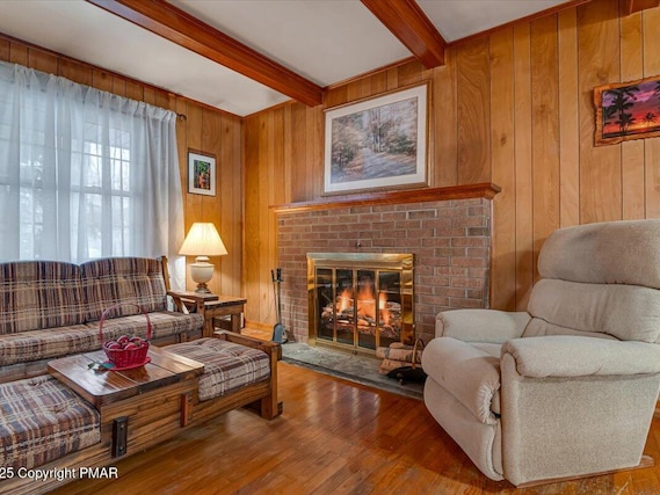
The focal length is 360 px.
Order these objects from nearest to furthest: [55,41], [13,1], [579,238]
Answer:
[579,238] < [13,1] < [55,41]

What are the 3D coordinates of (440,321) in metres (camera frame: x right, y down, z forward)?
(0.64, 0.43, 2.06)

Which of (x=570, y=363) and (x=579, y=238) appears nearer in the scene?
(x=570, y=363)

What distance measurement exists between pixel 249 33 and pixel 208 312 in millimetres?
2162

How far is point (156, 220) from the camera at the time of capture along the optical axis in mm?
3445

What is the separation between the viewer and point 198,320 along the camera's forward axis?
9.41 feet

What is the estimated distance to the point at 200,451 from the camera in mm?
1708

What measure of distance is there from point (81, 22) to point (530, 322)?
3528 mm

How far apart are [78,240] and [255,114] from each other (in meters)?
2.25

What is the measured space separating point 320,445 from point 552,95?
257cm

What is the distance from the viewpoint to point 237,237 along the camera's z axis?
4.30 m

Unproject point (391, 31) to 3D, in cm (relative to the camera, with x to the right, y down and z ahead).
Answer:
(41, -144, 237)

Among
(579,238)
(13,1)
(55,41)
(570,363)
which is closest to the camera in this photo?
(570,363)

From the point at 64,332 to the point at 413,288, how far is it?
7.84 ft

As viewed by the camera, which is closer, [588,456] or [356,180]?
[588,456]

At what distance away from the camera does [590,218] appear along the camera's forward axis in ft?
7.19

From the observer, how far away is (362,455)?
166 centimetres

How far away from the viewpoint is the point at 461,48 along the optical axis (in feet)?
8.84

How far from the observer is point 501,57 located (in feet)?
8.24

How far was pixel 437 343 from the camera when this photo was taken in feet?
5.97

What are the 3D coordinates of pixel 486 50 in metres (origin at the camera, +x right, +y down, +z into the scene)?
(1.15, -1.45, 2.58)

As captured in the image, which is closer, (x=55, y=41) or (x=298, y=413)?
(x=298, y=413)

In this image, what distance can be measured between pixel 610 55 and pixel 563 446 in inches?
88.8
